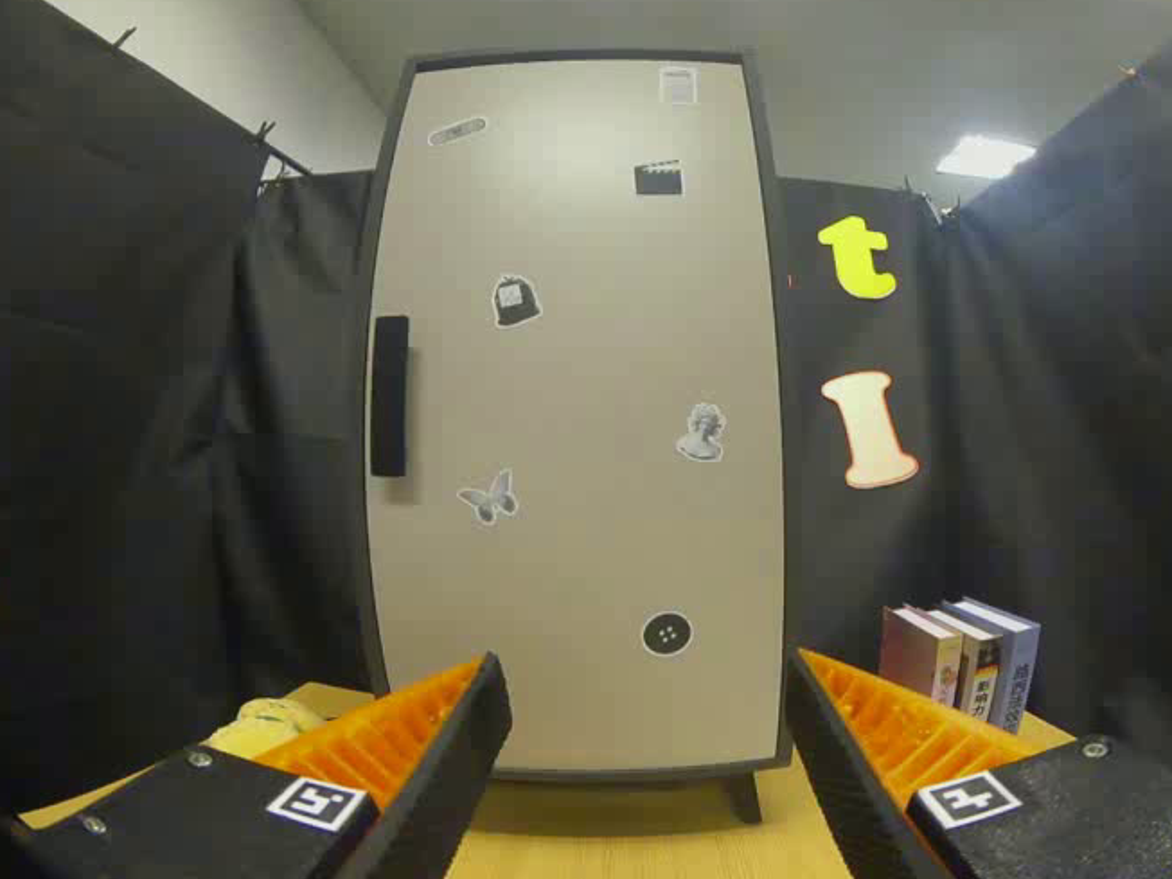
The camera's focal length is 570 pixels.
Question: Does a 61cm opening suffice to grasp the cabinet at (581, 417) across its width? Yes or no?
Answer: Yes.

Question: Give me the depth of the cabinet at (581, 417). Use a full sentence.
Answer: Seen from the camera, the cabinet at (581, 417) lies at a depth of 46.9cm.

